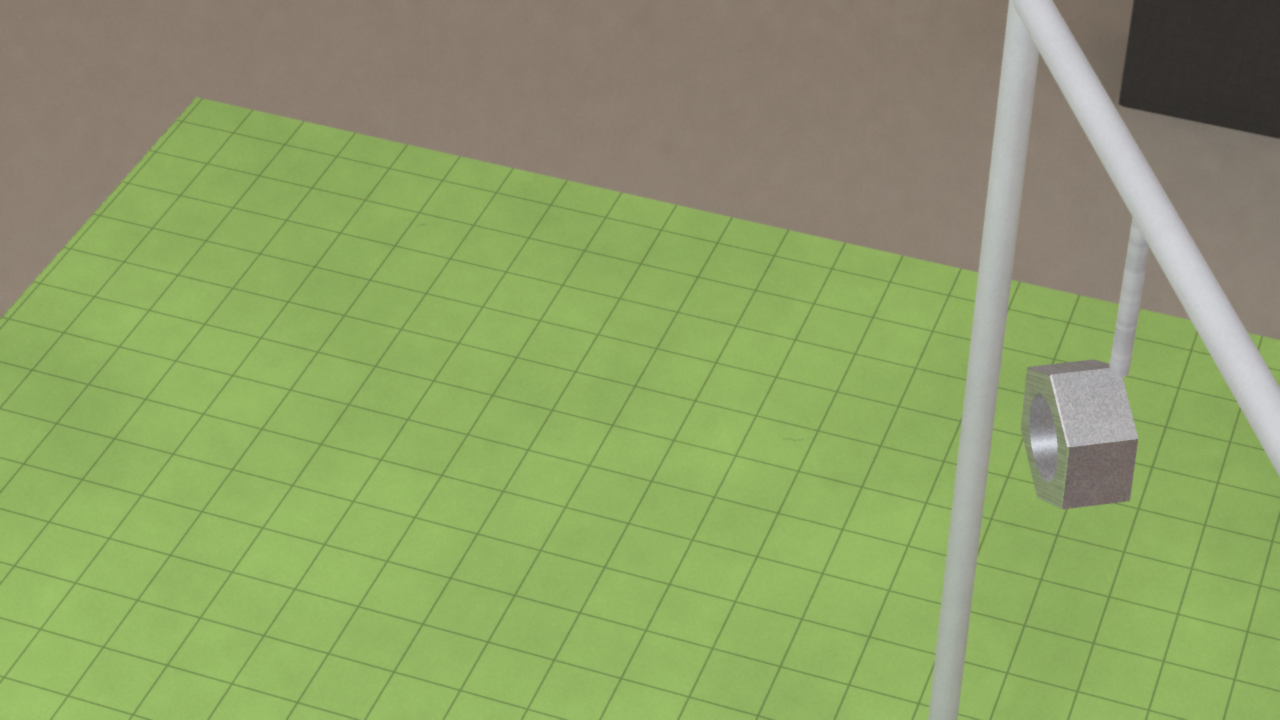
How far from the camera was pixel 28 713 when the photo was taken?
2.561 feet

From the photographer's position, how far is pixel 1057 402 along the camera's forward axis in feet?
1.669

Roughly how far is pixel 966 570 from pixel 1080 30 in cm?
192.7

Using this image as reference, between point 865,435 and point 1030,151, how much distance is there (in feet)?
4.960

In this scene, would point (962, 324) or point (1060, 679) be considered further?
point (962, 324)

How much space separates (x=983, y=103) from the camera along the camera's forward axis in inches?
94.83

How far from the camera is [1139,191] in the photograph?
0.485m

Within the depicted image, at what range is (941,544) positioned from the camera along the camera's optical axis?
83.9 centimetres

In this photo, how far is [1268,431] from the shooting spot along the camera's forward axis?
437 mm

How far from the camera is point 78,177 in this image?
2308mm

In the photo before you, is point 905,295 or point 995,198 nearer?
point 995,198

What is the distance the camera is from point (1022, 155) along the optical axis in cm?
56.3

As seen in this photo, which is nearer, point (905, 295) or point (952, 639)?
point (952, 639)

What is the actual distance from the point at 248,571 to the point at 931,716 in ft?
0.810

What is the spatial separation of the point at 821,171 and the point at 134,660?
62.14 inches

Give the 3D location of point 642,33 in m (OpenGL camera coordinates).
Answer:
(0.002, 0.297, -2.491)

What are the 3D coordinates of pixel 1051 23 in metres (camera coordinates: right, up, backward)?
(0.079, 0.065, -0.527)
